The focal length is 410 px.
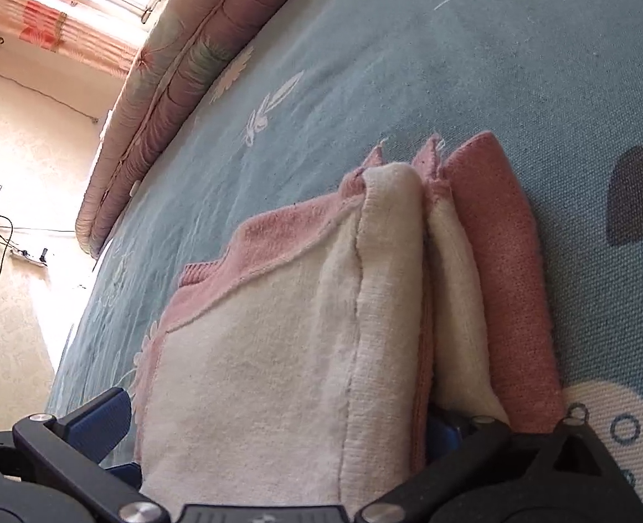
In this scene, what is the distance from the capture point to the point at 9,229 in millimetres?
1747

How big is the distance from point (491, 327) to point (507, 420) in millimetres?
29

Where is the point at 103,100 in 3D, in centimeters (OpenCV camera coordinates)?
(-151.9, -121.3, 250.8)

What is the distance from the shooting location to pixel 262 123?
44.3cm

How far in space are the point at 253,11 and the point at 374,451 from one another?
90.3cm

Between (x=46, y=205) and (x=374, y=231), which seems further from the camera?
(x=46, y=205)

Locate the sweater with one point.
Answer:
(278,334)

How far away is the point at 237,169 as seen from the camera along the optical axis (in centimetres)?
45.5

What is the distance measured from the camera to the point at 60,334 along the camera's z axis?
1.759 meters

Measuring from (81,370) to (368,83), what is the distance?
793 mm

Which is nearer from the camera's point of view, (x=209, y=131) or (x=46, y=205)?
(x=209, y=131)

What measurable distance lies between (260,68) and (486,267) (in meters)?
0.565

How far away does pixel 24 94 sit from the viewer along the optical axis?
6.952 feet

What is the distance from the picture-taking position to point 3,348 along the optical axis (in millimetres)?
1508

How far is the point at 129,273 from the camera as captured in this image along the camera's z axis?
712 millimetres

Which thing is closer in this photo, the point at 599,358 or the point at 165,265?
the point at 599,358

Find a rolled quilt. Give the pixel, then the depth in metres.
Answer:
(179,73), 0.912 metres

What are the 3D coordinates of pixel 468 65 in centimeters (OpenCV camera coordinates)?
(8.6, -11.1, 20.3)

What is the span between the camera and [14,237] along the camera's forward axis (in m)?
1.751
